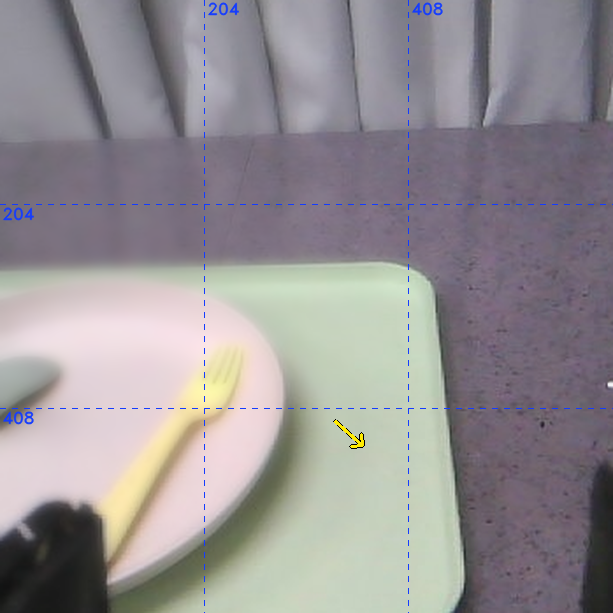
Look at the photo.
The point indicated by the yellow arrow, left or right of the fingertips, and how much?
right: 15 mm
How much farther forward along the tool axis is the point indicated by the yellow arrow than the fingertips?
276 mm
